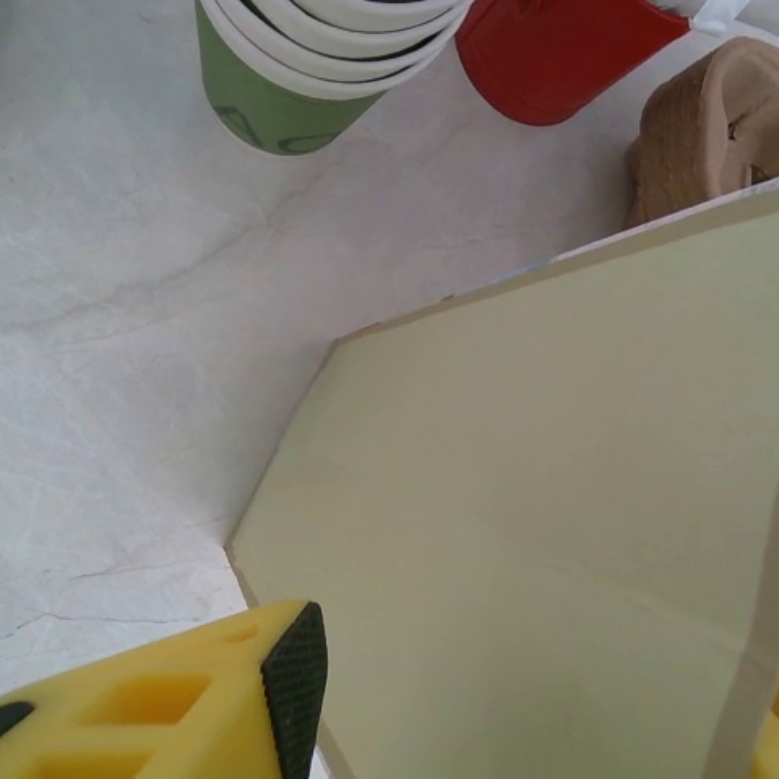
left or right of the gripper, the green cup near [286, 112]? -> Left
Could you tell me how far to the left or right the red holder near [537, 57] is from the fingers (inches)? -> Right 1.3 inches
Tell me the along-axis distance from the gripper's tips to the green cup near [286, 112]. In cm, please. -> 18.4 centimetres
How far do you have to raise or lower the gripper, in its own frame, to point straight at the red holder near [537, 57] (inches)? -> Up 3.3 inches
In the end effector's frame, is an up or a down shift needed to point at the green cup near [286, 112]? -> Up
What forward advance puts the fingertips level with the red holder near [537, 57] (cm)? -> 27.0 centimetres
